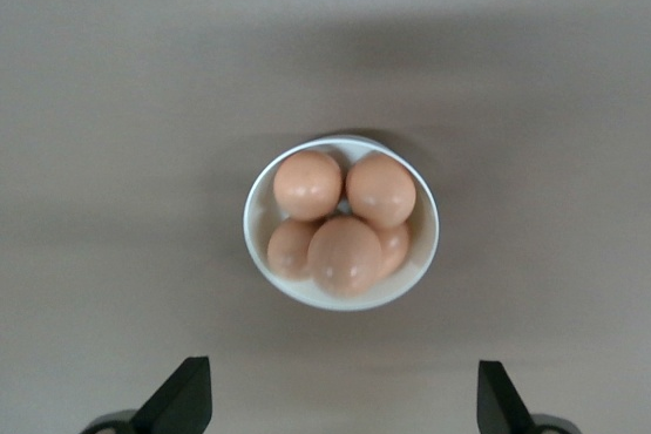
1. Are you pointing at the white bowl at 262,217 closely enough that the miss is under 0.04 meters?
A) Yes
B) No
B
2. Where does the light-brown egg at 381,194 sit, left or right, with respect to the gripper?
A) right
B) left
A
3. What's the camera's distance to the light-brown egg at 381,194?
A) 0.519 meters
B) 1.024 meters
C) 0.133 meters
D) 0.263 meters
D
4. Is moving up or moving down in the wrist cam view what aims the gripper at the light-brown egg at 381,194?
A) down
B) up
B
